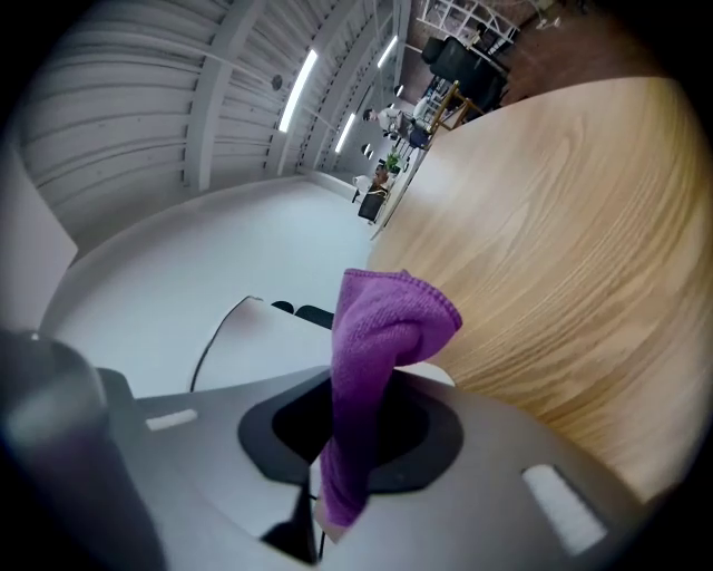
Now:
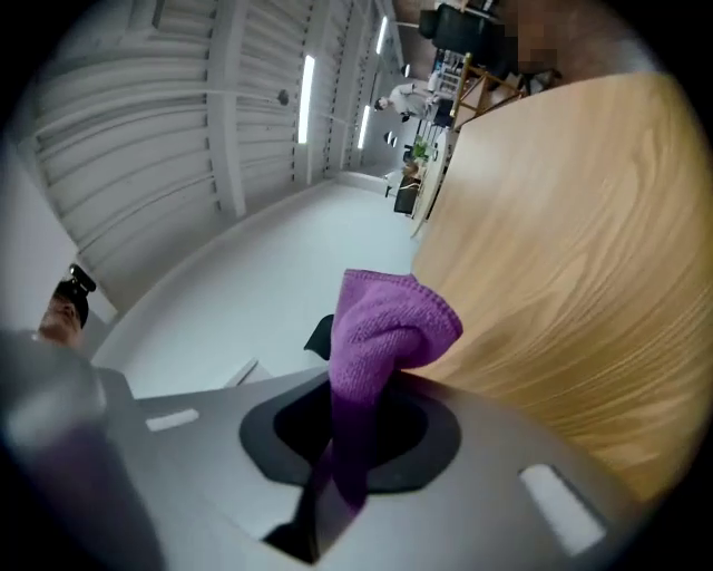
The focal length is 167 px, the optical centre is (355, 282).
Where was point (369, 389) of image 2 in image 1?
on the gripper
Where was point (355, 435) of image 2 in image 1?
on the gripper
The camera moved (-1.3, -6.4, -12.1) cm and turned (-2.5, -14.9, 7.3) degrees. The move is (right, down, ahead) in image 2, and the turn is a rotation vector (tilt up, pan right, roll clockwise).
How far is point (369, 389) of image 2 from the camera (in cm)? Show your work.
Match in image 1: it moves with the camera, so can't triangulate
Estimated depth ≈ 7.1 cm
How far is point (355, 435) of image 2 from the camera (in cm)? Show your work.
Match in image 1: it moves with the camera, so can't triangulate
Estimated depth ≈ 7.7 cm
